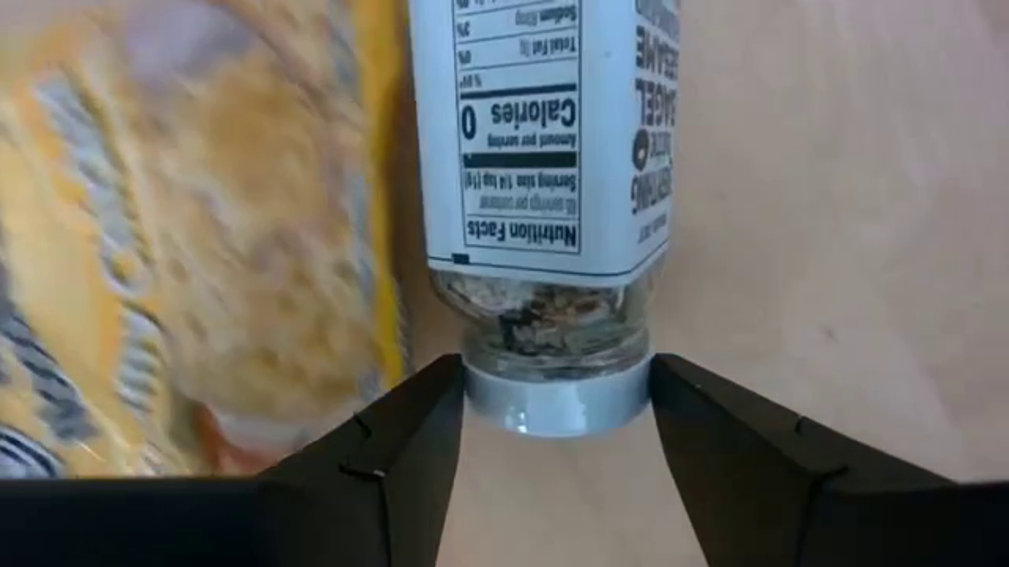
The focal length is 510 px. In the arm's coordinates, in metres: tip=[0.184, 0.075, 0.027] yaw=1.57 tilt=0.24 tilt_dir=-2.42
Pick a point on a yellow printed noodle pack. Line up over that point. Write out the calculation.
Yellow printed noodle pack: pixel (201, 314)
Where the gripper would land: (556, 373)
Gap right in the picture ≈ -0.066 m
Gap up in the picture ≈ 0.016 m
Picture right, in the arm's axes = (cos(yaw), sin(yaw)) = (cos(1.57), sin(1.57)) = (0.001, 1.000)
Picture up, in the arm's axes = (-sin(yaw), cos(yaw)) = (-1.000, 0.001)
Move = gap right × picture right + gap up × picture up = -0.066 × (0.001, 1.000) + 0.016 × (-1.000, 0.001) = (-0.016, -0.066) m
Target = tip + move = (0.184, 0.075) + (-0.016, -0.066) = (0.168, 0.009) m
Distance to move = √((-0.016)² + (-0.066)²) = 0.068 m
Lined up before moving (within 0.02 m)? 0.068 ≥ 0.02, so no
